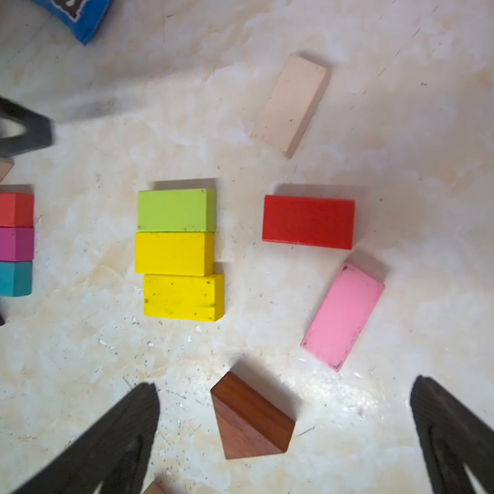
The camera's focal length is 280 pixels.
Left of the end effector or right of it, where's the green block at (168, 210)?
Answer: left
if the hand moves 62 mm straight ahead, does it still fall short of the tan rectangle at (283, 117)
Reply YES or NO.
Answer: YES.
From the wrist camera's point of view, how high or low is the blue packet relative to the gripper's aim (mm)? Use signs: + is up.
Answer: 139
how far do I still have to push forward to be even with the green block at (168, 210)
Use mm.
Answer: 134
Figure out if the end effector must move up or down in its own image frame to point at the green block at (168, 210).
Answer: up
Should you shift left or right to be lined up with the blue packet?
Answer: left
If I'm looking through this camera, how far away is the blue packet (mm)?
Answer: 236
